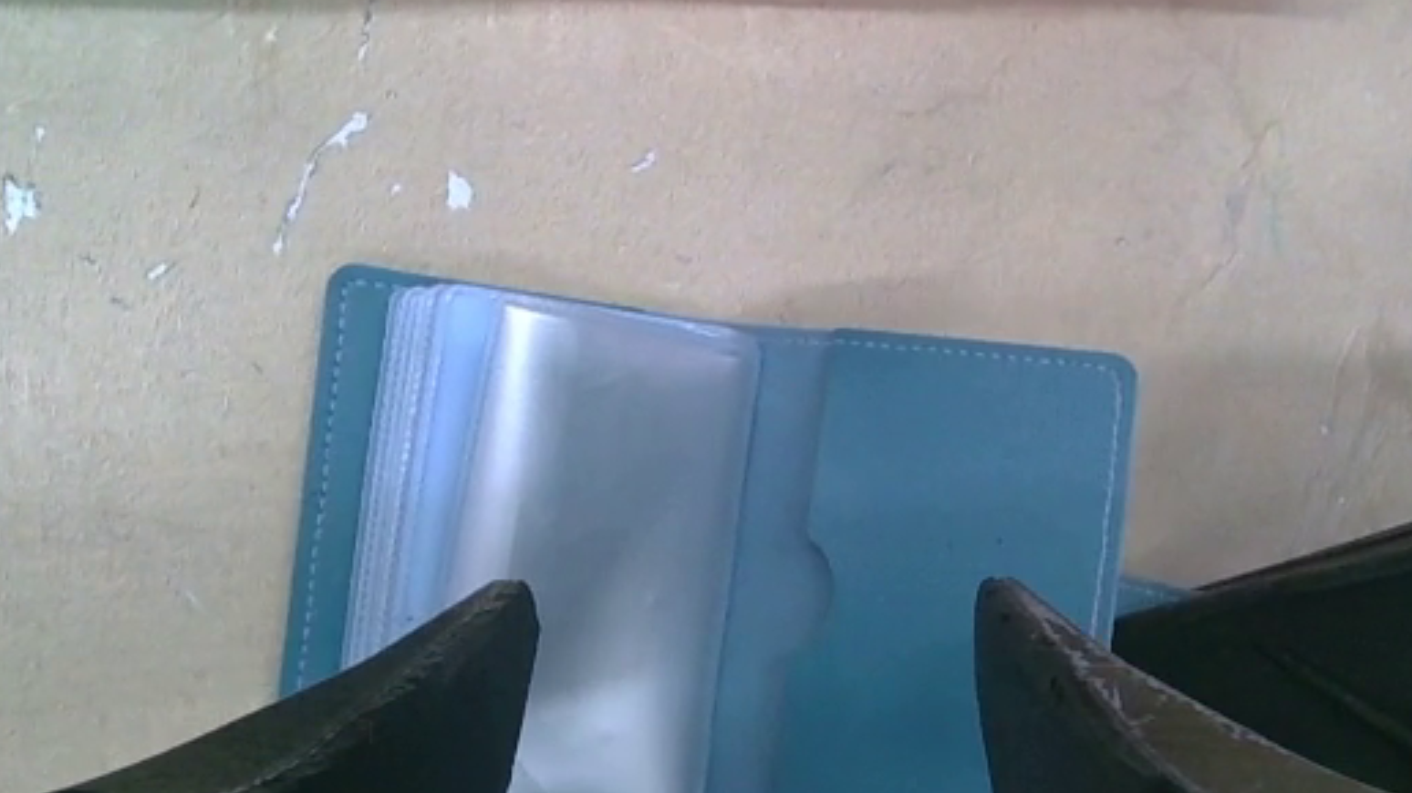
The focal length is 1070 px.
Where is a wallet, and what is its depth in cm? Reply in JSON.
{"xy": [756, 518], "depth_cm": 20.9}
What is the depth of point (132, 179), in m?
0.18
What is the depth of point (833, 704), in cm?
19.9
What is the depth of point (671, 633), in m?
0.20
